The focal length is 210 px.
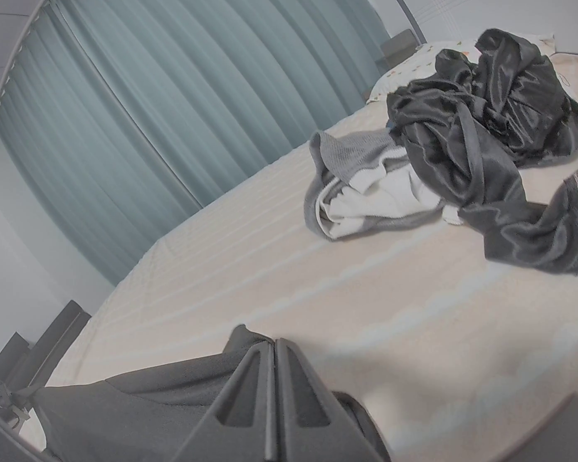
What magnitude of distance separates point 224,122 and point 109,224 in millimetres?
1330

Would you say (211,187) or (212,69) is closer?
(212,69)

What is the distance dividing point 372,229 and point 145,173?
5.322 feet

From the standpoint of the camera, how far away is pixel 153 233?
5.201ft

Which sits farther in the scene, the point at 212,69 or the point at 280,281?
the point at 212,69

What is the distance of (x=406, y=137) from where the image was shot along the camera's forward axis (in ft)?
0.660

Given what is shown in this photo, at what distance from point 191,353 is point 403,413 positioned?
0.833 feet

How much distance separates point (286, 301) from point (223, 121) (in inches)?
53.86

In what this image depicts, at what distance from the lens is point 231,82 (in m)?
1.157

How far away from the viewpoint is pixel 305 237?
326mm

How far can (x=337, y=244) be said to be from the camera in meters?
0.269

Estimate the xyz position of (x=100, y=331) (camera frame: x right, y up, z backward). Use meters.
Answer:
(-0.646, -0.352, -0.536)

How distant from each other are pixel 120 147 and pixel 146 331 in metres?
1.475

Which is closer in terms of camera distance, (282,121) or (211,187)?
(282,121)

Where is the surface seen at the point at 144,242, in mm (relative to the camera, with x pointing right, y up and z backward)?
(-1242, -98, -1620)

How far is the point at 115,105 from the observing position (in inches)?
41.73

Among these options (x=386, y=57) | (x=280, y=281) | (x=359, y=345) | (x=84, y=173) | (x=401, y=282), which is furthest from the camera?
(x=84, y=173)

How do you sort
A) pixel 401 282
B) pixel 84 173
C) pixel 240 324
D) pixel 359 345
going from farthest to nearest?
pixel 84 173, pixel 240 324, pixel 401 282, pixel 359 345

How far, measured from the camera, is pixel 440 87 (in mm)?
202

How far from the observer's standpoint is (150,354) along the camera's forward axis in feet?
0.946

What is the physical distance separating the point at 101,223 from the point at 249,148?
4.779ft

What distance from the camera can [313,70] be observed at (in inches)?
46.08

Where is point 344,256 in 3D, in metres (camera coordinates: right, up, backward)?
(0.065, -0.029, -0.246)
